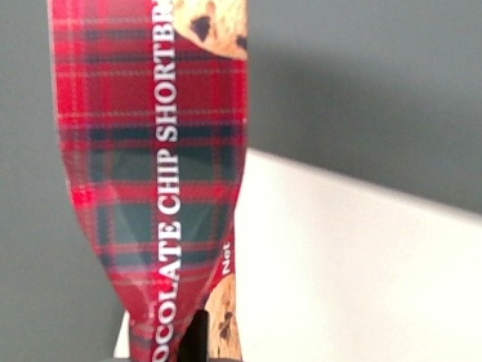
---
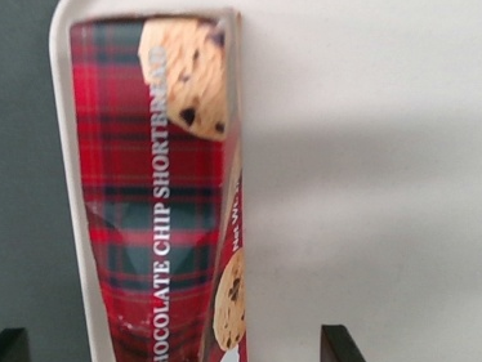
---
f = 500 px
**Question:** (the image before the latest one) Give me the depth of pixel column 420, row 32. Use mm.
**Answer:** 346 mm

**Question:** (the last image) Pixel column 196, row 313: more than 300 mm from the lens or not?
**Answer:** no

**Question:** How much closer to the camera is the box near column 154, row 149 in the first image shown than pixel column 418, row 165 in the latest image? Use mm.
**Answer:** 119 mm

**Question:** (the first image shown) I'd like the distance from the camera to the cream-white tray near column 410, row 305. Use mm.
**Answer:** 434 mm

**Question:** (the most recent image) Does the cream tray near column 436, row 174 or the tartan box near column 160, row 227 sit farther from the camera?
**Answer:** the cream tray

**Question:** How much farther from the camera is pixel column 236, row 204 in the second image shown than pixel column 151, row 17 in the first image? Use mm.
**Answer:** 112 mm

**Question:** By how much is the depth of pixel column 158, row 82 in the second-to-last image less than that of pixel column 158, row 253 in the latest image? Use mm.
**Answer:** 39 mm

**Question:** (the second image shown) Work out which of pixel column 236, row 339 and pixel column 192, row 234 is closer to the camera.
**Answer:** pixel column 192, row 234

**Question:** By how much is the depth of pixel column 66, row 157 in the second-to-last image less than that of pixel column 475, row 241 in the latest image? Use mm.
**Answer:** 130 mm

